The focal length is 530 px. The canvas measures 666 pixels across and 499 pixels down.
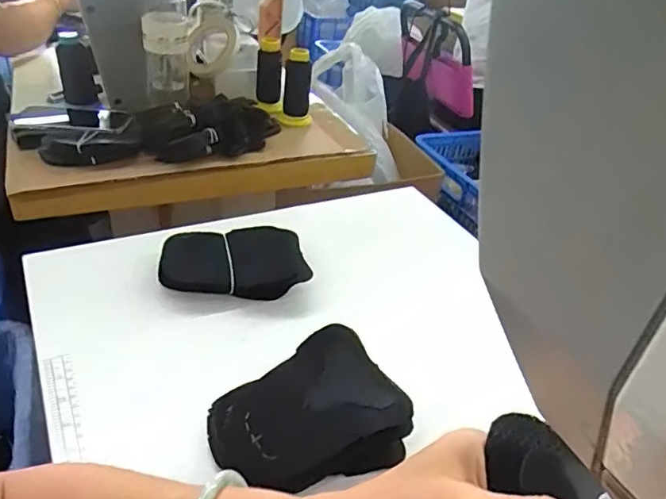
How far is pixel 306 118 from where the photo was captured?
898 millimetres

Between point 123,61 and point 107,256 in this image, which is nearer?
point 107,256

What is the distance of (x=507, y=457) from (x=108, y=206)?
63.2 cm

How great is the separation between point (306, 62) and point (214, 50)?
17.1 centimetres

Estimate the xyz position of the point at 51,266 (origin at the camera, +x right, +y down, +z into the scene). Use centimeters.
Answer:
(-29.1, 1.8, 53.7)

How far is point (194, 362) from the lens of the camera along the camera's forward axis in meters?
0.501

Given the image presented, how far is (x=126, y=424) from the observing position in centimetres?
46.3

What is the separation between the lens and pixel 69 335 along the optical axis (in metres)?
0.477

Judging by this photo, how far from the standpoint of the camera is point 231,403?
428 millimetres

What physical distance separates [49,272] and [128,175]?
0.686 feet

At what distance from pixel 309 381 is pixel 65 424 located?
0.646 ft

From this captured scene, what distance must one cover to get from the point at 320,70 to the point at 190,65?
0.651 m

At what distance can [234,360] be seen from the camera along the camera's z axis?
50.6 centimetres

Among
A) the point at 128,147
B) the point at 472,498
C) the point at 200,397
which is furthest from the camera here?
the point at 128,147

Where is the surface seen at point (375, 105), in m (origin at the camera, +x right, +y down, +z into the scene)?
(0.106, -0.359, 1.314)

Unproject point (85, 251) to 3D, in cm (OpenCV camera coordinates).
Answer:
(-26.9, 0.2, 56.5)

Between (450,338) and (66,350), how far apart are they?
454mm

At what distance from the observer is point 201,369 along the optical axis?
498 millimetres

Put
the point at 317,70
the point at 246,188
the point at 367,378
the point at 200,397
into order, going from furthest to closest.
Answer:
the point at 317,70
the point at 246,188
the point at 200,397
the point at 367,378

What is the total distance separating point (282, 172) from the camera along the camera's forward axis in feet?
2.647

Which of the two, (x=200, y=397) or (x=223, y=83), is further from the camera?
(x=223, y=83)

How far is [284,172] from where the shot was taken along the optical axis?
808 mm
